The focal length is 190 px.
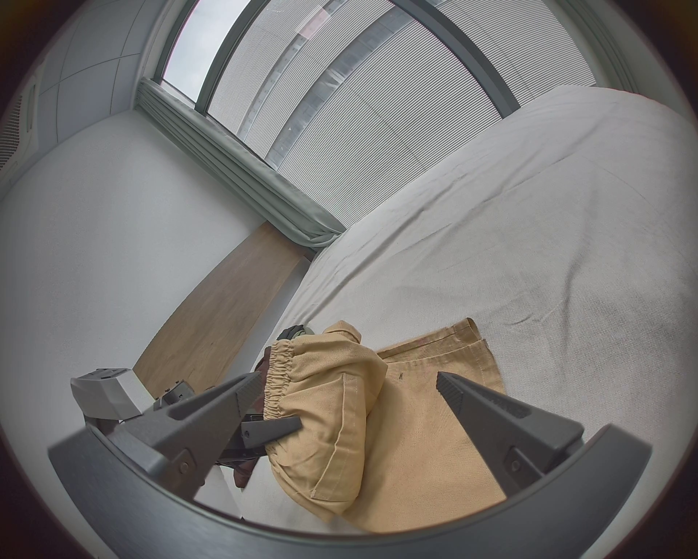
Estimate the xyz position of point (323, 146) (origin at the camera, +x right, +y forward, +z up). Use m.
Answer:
(-0.157, 1.030, 0.837)

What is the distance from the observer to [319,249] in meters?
1.454

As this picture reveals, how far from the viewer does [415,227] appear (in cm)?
53.8

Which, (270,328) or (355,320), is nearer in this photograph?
(355,320)

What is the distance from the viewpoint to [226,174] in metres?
1.103

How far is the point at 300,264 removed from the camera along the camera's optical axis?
1380 mm

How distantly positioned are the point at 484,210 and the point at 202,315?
1.203 metres

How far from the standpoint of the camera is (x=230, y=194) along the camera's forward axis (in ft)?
4.025

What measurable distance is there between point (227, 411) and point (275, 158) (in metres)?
1.475

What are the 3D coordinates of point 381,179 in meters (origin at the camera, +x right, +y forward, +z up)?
(0.211, 1.090, 0.631)

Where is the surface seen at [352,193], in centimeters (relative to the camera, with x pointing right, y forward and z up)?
(2.7, 119.7, 58.1)

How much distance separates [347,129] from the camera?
931 millimetres

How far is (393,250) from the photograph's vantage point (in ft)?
1.804

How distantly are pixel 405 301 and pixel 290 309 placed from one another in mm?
749

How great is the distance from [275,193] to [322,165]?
374 millimetres

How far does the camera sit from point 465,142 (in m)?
0.803

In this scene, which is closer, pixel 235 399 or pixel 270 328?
pixel 235 399

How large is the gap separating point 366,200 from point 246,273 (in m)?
0.907

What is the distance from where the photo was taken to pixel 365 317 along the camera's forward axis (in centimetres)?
44.0

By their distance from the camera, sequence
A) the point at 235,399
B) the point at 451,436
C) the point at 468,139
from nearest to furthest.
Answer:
the point at 235,399 → the point at 451,436 → the point at 468,139

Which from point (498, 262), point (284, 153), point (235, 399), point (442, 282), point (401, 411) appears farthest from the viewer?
point (284, 153)

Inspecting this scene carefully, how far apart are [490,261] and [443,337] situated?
15.1 centimetres

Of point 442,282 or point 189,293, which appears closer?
point 442,282
